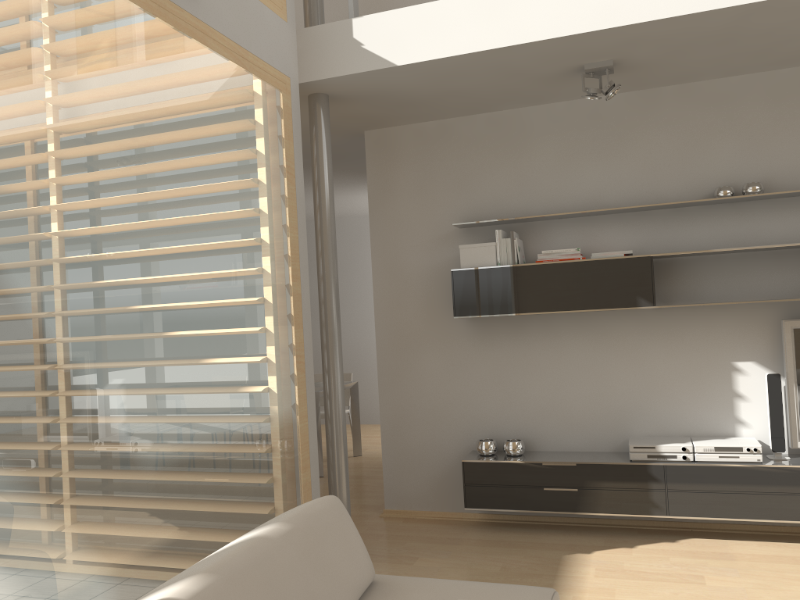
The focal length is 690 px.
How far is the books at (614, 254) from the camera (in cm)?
419.6
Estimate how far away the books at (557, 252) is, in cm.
428.3
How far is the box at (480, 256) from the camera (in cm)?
444.4
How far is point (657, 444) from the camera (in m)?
4.089
